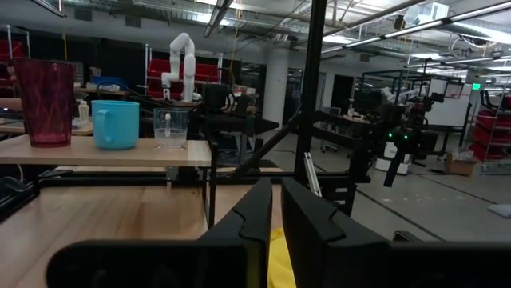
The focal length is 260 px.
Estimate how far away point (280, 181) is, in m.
0.860
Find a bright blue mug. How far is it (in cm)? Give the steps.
Location: (114, 113)
Endpoints: (115, 101), (115, 149)
Size in the image = 149 - 101 = 48 px
Real size: about 9.2 cm
Depth = focal length * real size / size in the image = 260 * 9.2 / 48 = 49.8 cm
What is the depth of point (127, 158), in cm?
46.4
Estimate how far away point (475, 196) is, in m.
3.203
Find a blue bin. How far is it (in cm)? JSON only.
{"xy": [98, 79], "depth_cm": 373.0}
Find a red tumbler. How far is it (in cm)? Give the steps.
Location: (45, 76)
Endpoints: (43, 61), (47, 147)
Size in the image = sqrt((47 - 43)^2 + (147 - 61)^2) = 86 px
Real size: about 15.5 cm
Depth = focal length * real size / size in the image = 260 * 15.5 / 86 = 46.9 cm
